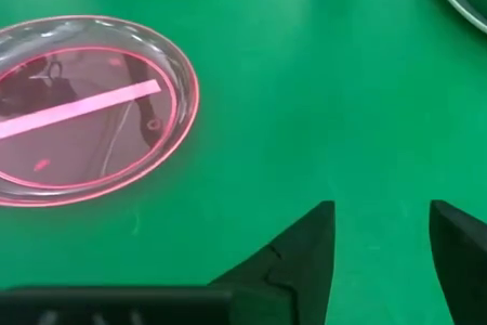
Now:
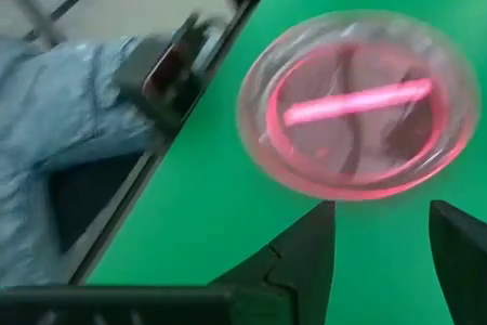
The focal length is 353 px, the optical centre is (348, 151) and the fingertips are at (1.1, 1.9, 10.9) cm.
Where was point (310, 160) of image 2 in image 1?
[29, 174]
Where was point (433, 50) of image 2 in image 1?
[146, 47]
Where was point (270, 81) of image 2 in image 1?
out of view
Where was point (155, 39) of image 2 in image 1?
out of view
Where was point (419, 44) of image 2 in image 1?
[132, 42]
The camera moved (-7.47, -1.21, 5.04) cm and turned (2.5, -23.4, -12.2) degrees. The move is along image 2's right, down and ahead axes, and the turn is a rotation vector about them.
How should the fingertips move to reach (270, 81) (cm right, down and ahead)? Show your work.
In image 1: out of view, so can't triangulate
Depth ≈ 26.3 cm
Right of the camera = (x − centre x) × depth ÷ focal length = (270 − 348) × 26.3 ÷ 353 = -5.8 cm
Down from the camera = (y − centre y) × depth ÷ focal length = (81 − 151) × 26.3 ÷ 353 = -5.2 cm
From the fingertips = (right, down, depth) − fingertips = (-5.8, -5.2, 26.3) − (1.1, 1.9, 10.9) = (-6.9, -7.1, 15.4) cm
If I closed now, would that point be between the fingertips? no
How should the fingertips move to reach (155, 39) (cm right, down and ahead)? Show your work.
In image 1: out of view, so can't triangulate
Depth ≈ 22.9 cm
Right of the camera ≈ -12.7 cm
Down from the camera ≈ -7.3 cm
From the fingertips = (right, down, depth) − fingertips = (-12.7, -7.3, 22.9) − (1.1, 1.9, 10.9) = (-13.8, -9.2, 12.0) cm
If I closed now, would that point be between the fingertips? no
